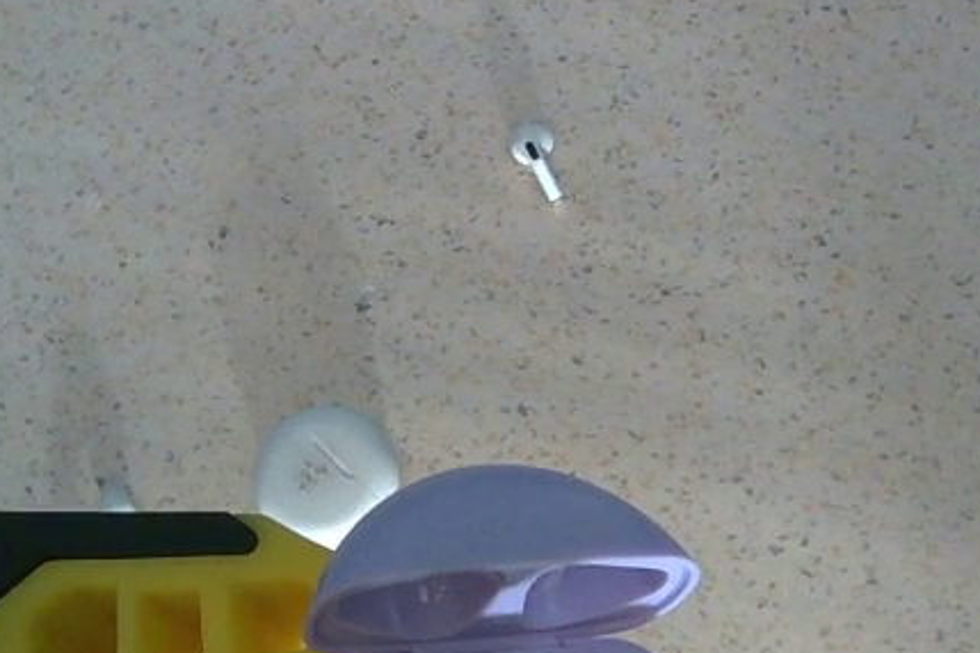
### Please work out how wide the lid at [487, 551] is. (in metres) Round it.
approx. 0.02 m

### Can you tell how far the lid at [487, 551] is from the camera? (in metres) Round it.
approx. 0.10 m

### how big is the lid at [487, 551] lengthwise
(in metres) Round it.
approx. 0.04 m

